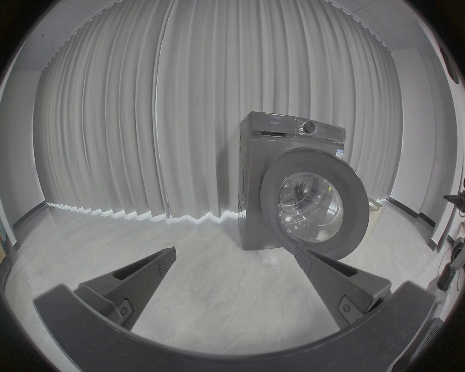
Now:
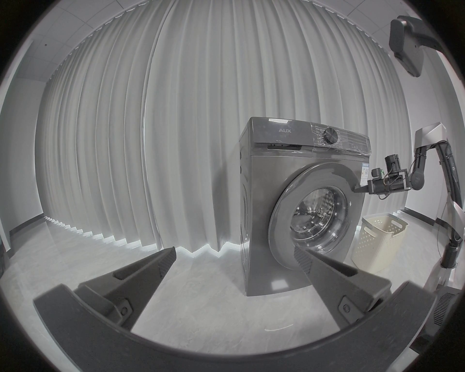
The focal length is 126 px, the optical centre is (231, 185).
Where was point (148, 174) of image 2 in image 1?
[160, 151]
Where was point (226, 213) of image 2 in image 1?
[226, 185]
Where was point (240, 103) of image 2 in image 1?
[242, 93]
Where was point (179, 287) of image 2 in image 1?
[188, 246]
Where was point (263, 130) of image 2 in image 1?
[259, 121]
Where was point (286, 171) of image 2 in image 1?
[274, 151]
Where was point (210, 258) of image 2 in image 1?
[212, 223]
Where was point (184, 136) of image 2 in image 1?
[193, 119]
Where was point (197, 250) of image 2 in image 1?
[201, 217]
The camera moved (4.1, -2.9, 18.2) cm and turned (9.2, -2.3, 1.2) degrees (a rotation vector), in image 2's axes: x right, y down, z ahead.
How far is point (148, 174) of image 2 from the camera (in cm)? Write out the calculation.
In image 1: (160, 151)
Lens distortion: too large to triangulate
Depth ≈ 75.9 cm
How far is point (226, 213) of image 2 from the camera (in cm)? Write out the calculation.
In image 1: (226, 185)
Lens distortion: small
With the camera's turn undone = (226, 185) rotated by (-9.2, 2.3, -1.2) degrees = (231, 205)
Parallax in y = 205 - 213 = -8 px, too small to triangulate
Depth ≈ 92.7 cm
